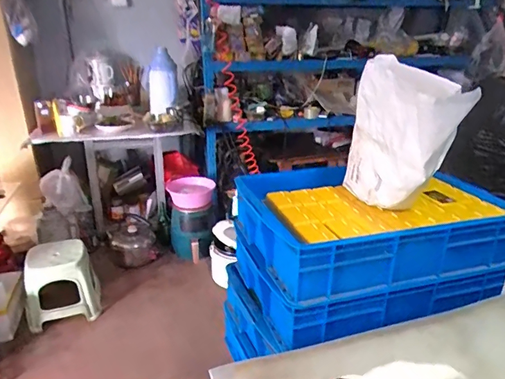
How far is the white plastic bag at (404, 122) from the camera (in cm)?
72.4
